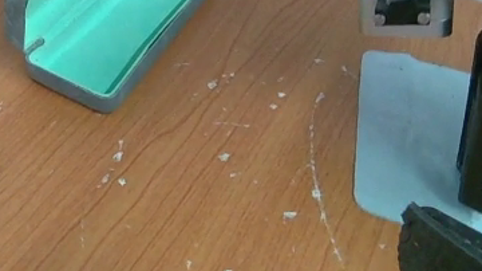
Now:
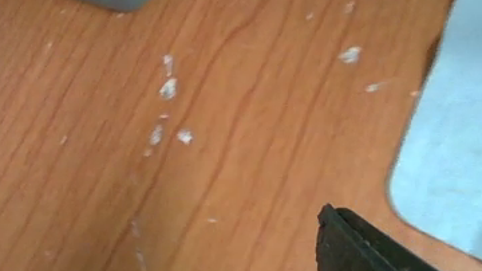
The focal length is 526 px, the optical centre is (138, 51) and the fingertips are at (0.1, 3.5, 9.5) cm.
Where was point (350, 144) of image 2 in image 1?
[214, 200]
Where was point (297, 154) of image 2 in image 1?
[184, 200]
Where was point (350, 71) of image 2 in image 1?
[222, 165]
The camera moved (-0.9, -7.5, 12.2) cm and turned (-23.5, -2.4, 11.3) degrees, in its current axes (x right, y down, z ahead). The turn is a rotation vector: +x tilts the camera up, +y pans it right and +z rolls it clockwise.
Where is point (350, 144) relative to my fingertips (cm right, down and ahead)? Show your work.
Match in image 1: (214, 200)
Lens distortion: small
Without the rotation = (214, 200) rotated by (23.5, 2.4, -11.3) degrees = (241, -38)
Disparity in y = -38 - 144 = -182 px
Pixels from centre = -38 - 51 = -89 px
Depth = (focal length * move down - pixels from centre * move ahead) / disparity = (526 * (-7.5) - (-89) * 12.2) / (-182) = (-3945 - (-1085.8)) / (-182) = -2859.2 / (-182) = 15.7 cm
Right of the camera = (x - centre x) * depth / focal length = (350 - 138) * 15.7 / 526 = 6.3 cm
Down from the camera = (y - centre y) * depth / focal length = (144 - 51) * 15.7 / 526 = 2.8 cm
Offset = (right, down, depth) - fingertips = (6.3, 2.8, 15.7) - (0.1, 3.5, 9.5) = (6.2, -0.7, 6.2) cm
Is that point where the fingertips would close? no
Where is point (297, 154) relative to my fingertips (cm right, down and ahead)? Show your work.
Match in image 1: (184, 200)
Lens distortion: small
Without the rotation = (184, 200) rotated by (23.5, 2.4, -11.3) degrees = (212, -32)
Disparity in y = -32 - 154 = -186 px
Pixels from centre = -32 - 51 = -83 px
Depth = (focal length * move down - pixels from centre * move ahead) / disparity = (526 * (-7.5) - (-83) * 12.2) / (-186) = (-3945 - (-1012.6)) / (-186) = -2932.4 / (-186) = 15.8 cm
Right of the camera = (x - centre x) * depth / focal length = (297 - 138) * 15.8 / 526 = 4.8 cm
Down from the camera = (y - centre y) * depth / focal length = (154 - 51) * 15.8 / 526 = 3.1 cm
Offset = (right, down, depth) - fingertips = (4.8, 3.1, 15.8) - (0.1, 3.5, 9.5) = (4.7, -0.4, 6.3) cm
Is that point where the fingertips would close? no
